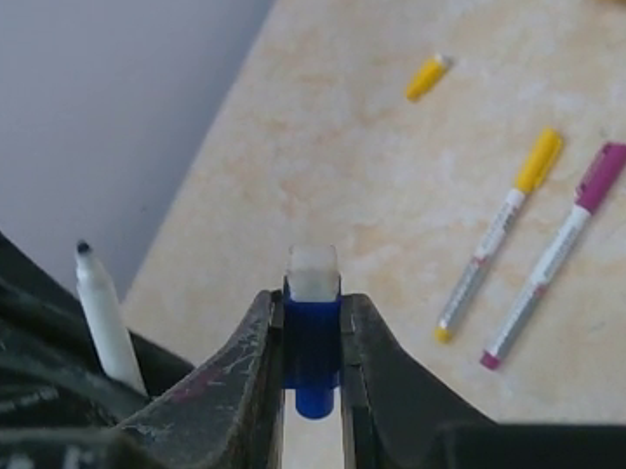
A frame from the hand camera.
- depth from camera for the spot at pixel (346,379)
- 10.5 centimeters
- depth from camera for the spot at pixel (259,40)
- 76.4 centimeters
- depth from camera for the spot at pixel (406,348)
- 42.0 centimeters
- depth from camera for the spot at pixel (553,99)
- 41.4 centimeters
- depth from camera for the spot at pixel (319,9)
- 68.9 centimeters
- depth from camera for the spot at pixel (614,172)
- 35.5 centimeters
